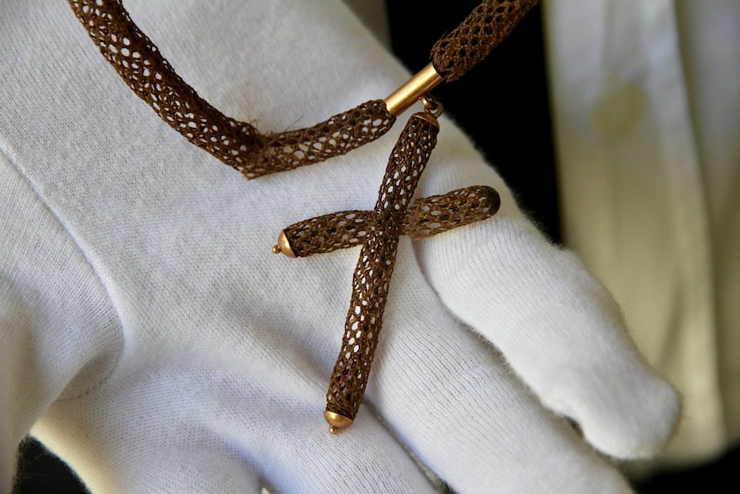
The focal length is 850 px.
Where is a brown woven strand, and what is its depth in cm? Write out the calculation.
Position in the image: (378, 267)
Edges: (339, 411), (419, 118)
Size in the image = sqrt((419 - 339)**2 + (411 - 118)**2) = 304 px
Physical size ~ 6.3 cm
Distance = focal length * physical size / size in the image = 850 * 6.3 / 304 = 17.6 cm
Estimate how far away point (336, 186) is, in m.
0.19
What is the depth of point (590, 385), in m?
0.15
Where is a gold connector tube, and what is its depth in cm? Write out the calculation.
Position in the image: (413, 90)
Edges: (388, 110), (436, 71)
Size in the image = sqrt((436 - 388)**2 + (110 - 71)**2) = 62 px
Physical size ~ 1.2 cm
Distance = focal length * physical size / size in the image = 850 * 1.2 / 62 = 16.5 cm
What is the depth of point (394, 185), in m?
0.18
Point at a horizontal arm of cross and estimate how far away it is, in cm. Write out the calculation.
Position in the image: (411, 223)
Edges: (279, 242), (499, 201)
Size in the image = sqrt((499 - 279)**2 + (242 - 201)**2) = 224 px
Physical size ~ 4.7 cm
Distance = focal length * physical size / size in the image = 850 * 4.7 / 224 = 17.8 cm
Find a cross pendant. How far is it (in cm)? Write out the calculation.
Position in the image: (381, 249)
Edges: (330, 429), (440, 107)
Size in the image = sqrt((440 - 330)**2 + (429 - 107)**2) = 340 px
Physical size ~ 7.1 cm
Distance = focal length * physical size / size in the image = 850 * 7.1 / 340 = 17.8 cm
